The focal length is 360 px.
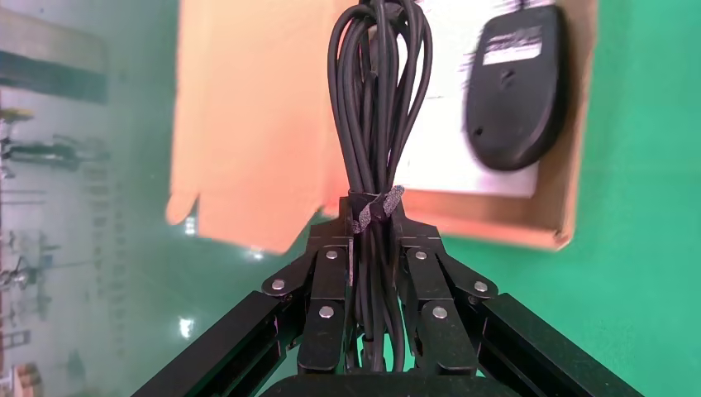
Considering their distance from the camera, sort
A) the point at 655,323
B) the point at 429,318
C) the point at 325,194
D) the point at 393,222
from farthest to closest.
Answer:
the point at 325,194
the point at 655,323
the point at 393,222
the point at 429,318

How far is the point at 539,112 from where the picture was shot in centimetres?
20.8

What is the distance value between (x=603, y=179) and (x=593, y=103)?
45mm

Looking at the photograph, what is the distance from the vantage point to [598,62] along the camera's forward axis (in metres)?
0.206

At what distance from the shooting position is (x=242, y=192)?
0.354 m

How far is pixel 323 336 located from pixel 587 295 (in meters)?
0.197

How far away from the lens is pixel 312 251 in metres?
0.127

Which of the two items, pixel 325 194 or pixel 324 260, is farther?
pixel 325 194

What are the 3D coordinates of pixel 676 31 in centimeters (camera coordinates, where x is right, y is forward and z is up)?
(17.0, 18.7, 8.9)

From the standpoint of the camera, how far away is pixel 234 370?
88 millimetres

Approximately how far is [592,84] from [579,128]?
0.026m

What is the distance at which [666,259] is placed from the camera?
0.633ft

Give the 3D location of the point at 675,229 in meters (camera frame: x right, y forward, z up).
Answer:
(0.174, 0.191, -0.014)

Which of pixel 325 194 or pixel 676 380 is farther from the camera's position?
pixel 325 194

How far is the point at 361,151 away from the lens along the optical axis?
0.482ft

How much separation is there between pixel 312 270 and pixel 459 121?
0.598ft

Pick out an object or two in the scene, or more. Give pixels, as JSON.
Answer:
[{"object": "data cable", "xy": [376, 107]}]

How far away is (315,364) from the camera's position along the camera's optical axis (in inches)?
3.11
